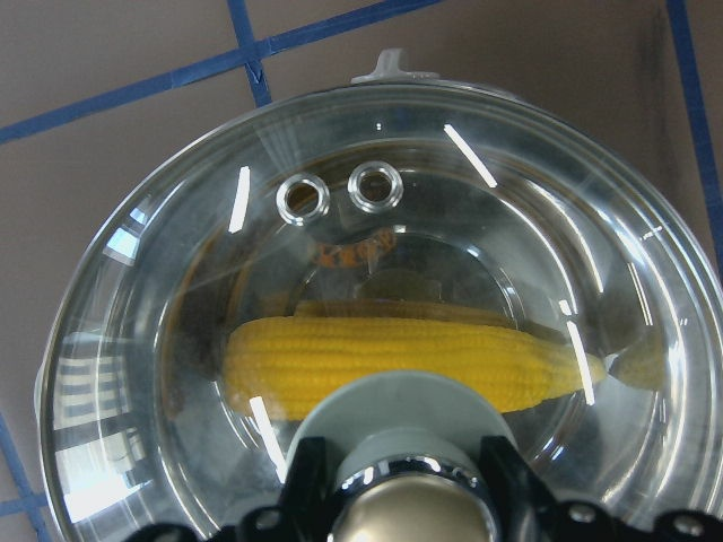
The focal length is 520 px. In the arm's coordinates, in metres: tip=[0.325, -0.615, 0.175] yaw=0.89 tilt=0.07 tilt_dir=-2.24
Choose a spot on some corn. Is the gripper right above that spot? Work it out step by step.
Corn: at (292, 360)
Spot straight below the gripper: (403, 338)
Error right in the image ≈ -0.049 m
Error up in the image ≈ 0.014 m, ignoring height (the point only appears below the landing spot because of the viewpoint)
Image right, in the arm's axes = (cos(yaw), sin(yaw)) = (cos(0.89), sin(0.89)) = (0.629, 0.777)
Image up, in the arm's axes = (-sin(yaw), cos(yaw)) = (-0.777, 0.629)
Move = error right × image right + error up × image up = -0.049 × (0.629, 0.777) + 0.014 × (-0.777, 0.629) = (-0.042, -0.029) m
Target = tip + move = (0.325, -0.615) + (-0.042, -0.029) = (0.283, -0.644) m
Length of the move = √((-0.042)² + (-0.029)²) = 0.051 m
Lined up (within 0.02 m)? 0.051 ≥ 0.02, so no
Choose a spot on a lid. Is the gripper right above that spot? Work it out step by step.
Lid: at (585, 335)
Spot straight below the gripper: (403, 338)
Error right in the image ≈ 0.077 m
Error up in the image ≈ 0.024 m
Image right, in the arm's axes = (cos(yaw), sin(yaw)) = (cos(0.89), sin(0.89)) = (0.629, 0.777)
Image up, in the arm's axes = (-sin(yaw), cos(yaw)) = (-0.777, 0.629)
Move = error right × image right + error up × image up = 0.077 × (0.629, 0.777) + 0.024 × (-0.777, 0.629) = (0.030, 0.075) m
Target = tip + move = (0.325, -0.615) + (0.030, 0.075) = (0.355, -0.540) m
Length of the move = √(0.030² + 0.075²) = 0.081 m
Lined up (within 0.02 m)? 0.081 ≥ 0.02, so no
